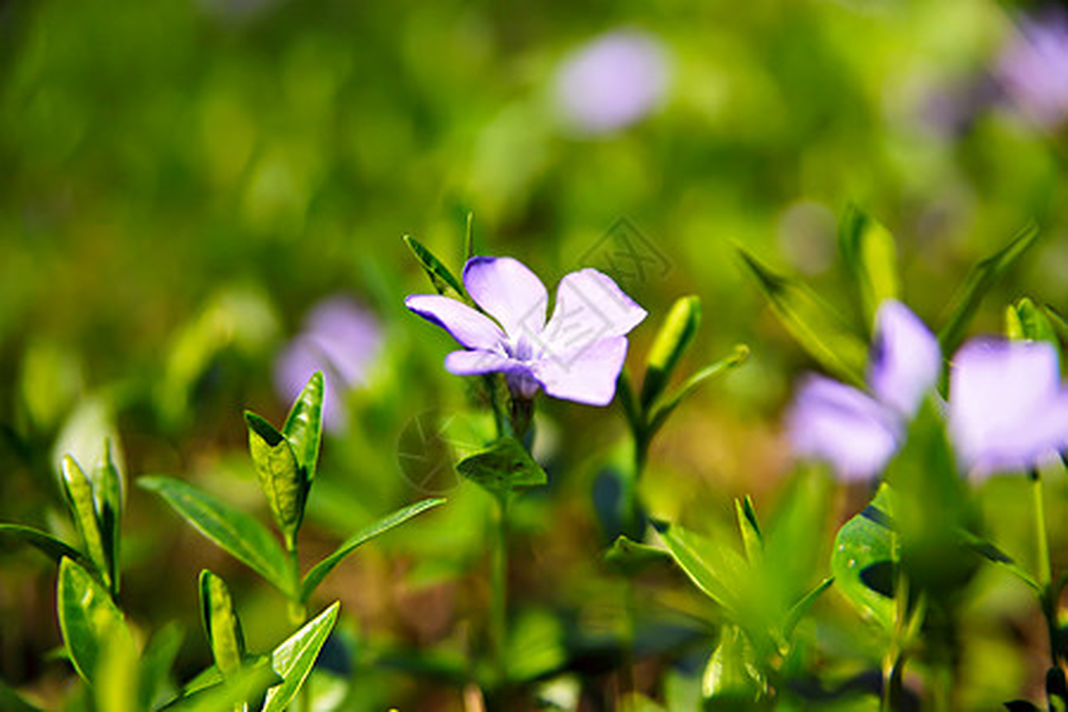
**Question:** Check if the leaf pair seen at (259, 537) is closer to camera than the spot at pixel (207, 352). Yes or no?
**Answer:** yes

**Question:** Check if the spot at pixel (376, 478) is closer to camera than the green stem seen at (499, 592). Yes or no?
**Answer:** no

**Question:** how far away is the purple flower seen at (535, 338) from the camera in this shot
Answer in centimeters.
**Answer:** approx. 20.9 cm

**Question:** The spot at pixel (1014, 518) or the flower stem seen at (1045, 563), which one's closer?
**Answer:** the flower stem seen at (1045, 563)

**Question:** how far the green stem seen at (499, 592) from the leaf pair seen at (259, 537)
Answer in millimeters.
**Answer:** approx. 34 mm

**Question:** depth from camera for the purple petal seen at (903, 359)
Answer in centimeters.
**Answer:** approx. 21.7 cm

